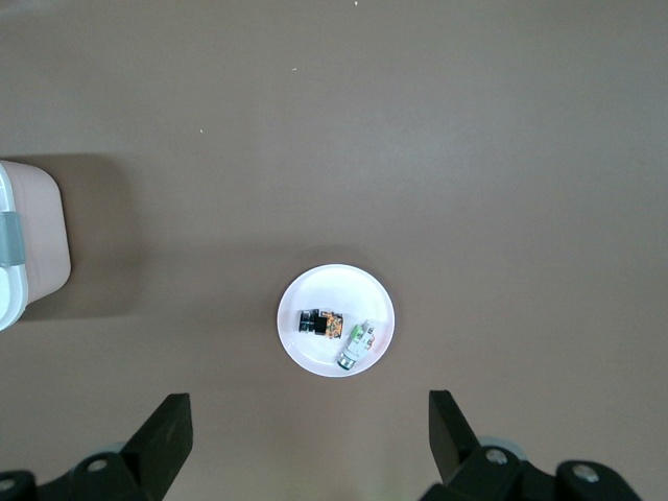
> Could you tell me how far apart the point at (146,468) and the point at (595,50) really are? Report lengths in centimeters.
Around 74.1 centimetres.
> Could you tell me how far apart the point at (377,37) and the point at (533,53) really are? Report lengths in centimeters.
Around 23.3 centimetres.
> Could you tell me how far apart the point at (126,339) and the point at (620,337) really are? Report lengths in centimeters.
Around 81.0 centimetres.
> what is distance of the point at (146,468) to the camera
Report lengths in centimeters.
Roughly 11.5 centimetres.
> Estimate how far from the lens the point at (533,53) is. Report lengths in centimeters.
Its depth is about 59.2 centimetres.
